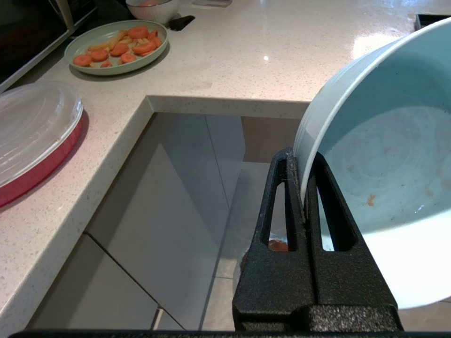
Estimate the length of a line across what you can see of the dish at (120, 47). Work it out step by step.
True size ≈ 19.1 cm
Edge pixels: (65, 57), (166, 39)
Size in the image = √((166 − 65)² + (57 − 39)²) = 103 px
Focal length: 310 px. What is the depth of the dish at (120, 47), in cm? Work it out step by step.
Distance from the camera = focal length × true size / size in the image = 310 × 19.1 / 103 = 57.5 cm
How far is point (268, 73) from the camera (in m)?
0.557
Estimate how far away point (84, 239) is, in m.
0.422
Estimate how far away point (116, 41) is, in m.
0.626
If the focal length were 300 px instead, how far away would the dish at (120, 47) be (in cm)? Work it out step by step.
Distance from the camera = focal length × true size / size in the image = 300 × 19.1 / 103 = 55.6 cm
